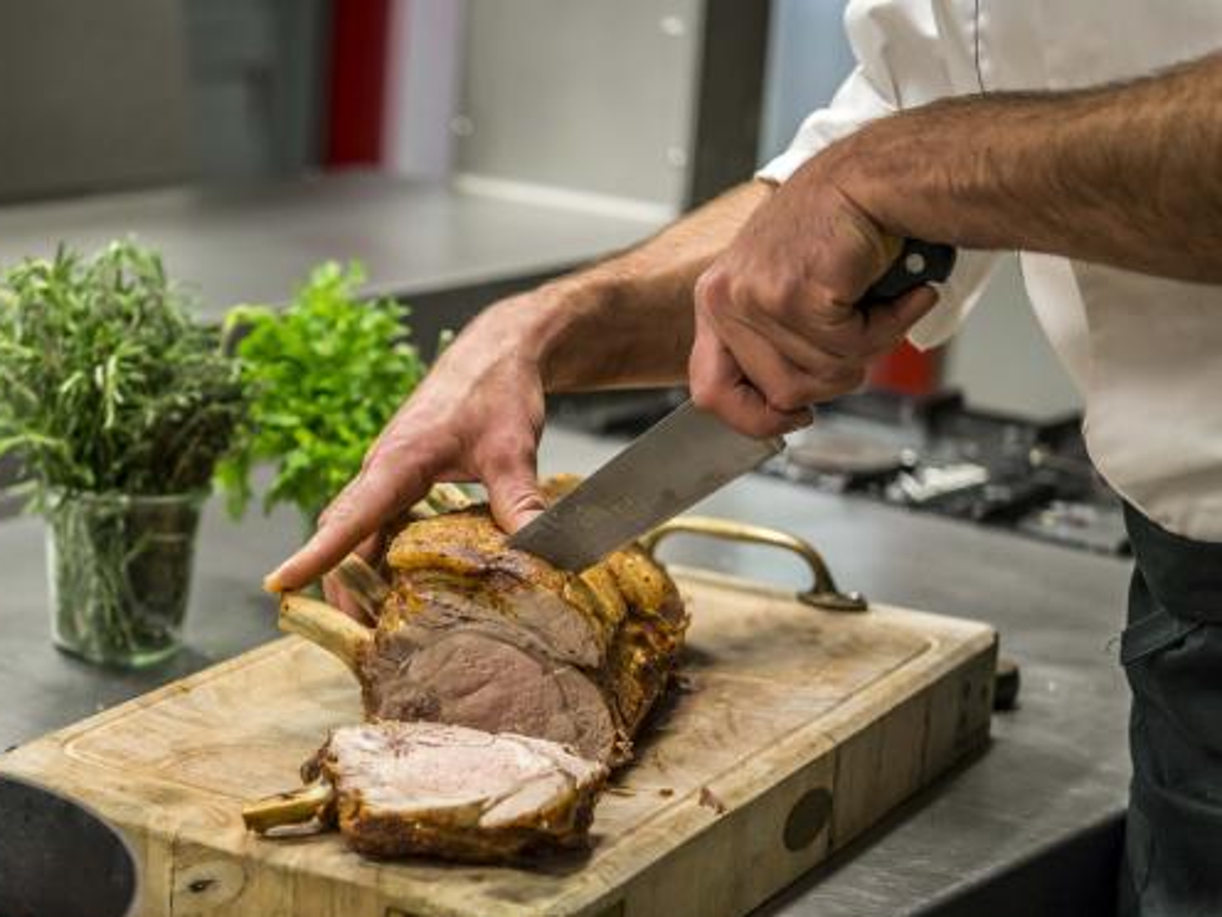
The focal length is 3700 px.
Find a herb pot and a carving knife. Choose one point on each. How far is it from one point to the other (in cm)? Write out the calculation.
Herb pot: at (119, 573), depth ≈ 194.5 cm
Carving knife: at (683, 454), depth ≈ 179.3 cm
Offset across the image ≈ 28.7 cm
Depth offset = 194.5 - 179.3 = 15.2 cm
Straight-line distance = √(offset across the image² + depth offset²) = √(28.7² + 15.2²) = 32.5 cm
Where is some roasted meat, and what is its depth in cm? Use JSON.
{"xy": [503, 637], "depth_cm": 172.6}
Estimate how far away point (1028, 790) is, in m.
1.889
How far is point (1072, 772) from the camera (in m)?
1.920
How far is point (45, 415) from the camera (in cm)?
192.1
